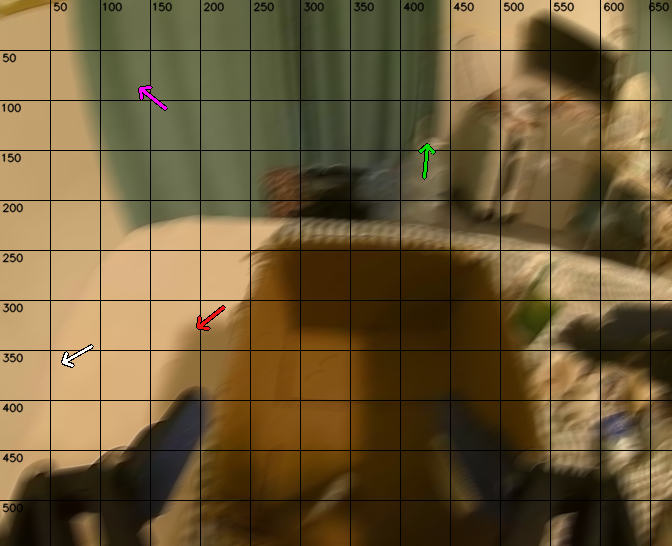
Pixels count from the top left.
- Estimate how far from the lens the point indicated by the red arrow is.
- 0.394 m
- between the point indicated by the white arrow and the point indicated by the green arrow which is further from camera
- The point indicated by the green arrow
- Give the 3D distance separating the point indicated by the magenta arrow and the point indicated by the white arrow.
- 0.608 m
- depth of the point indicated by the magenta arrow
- 0.533 m
